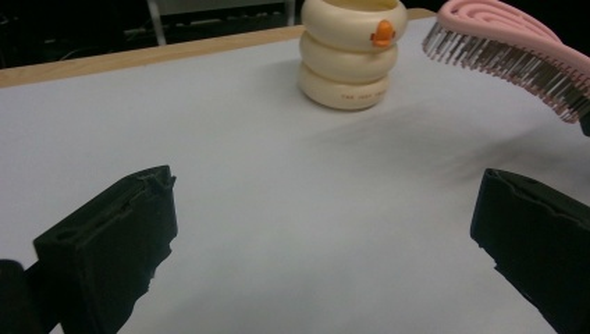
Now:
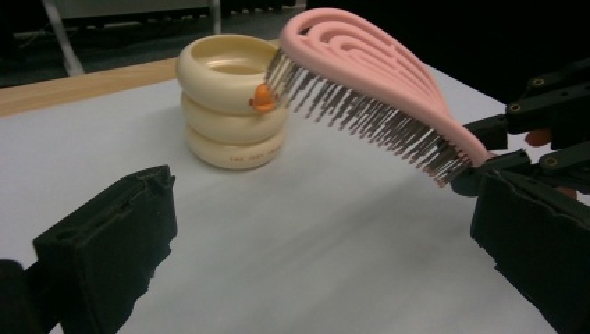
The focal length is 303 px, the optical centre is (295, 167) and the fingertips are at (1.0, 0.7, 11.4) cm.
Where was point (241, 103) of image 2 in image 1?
[362, 38]
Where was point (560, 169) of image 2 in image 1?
out of view
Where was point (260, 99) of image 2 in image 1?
[381, 34]
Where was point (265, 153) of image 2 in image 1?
[372, 94]
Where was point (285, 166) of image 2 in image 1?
[391, 109]
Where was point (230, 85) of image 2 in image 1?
[353, 20]
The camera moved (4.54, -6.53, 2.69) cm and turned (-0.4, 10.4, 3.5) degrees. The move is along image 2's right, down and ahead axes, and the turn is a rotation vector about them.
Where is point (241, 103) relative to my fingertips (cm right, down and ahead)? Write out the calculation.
In image 1: (362, 38)
Lens distortion: small
With the camera's turn undone = (362, 38) rotated by (0.4, -10.4, -3.5) degrees = (298, 36)
Parallax in y = 36 - 103 = -67 px
Pixels from centre = 36 - 167 = -131 px
Depth = (focal length · move down - pixels from centre · move ahead) / parallax = (303 · (-6.53) - (-131) · 2.69) / (-67) = (-1978.59 - (-352.39)) / (-67) = -1626.2 / (-67) = 24.3 cm
Right of the camera = (x - centre x) · depth / focal length = (241 - 295) · 24.3 / 303 = -4.3 cm
Down from the camera = (y - centre y) · depth / focal length = (103 - 167) · 24.3 / 303 = -5.1 cm
Offset = (right, down, depth) - fingertips = (-4.3, -5.1, 24.3) - (1.0, 0.7, 11.4) = (-5.3, -5.8, 12.9) cm
Between the fingers? no
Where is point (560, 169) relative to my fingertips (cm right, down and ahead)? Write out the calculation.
In image 1: out of view, so can't triangulate
Depth ≈ 14.9 cm
Right of the camera ≈ 13.2 cm
Down from the camera ≈ 0.1 cm
Offset = (right, down, depth) - fingertips = (13.2, 0.1, 14.9) - (1.0, 0.7, 11.4) = (12.2, -0.6, 3.5) cm
Between the fingers? no
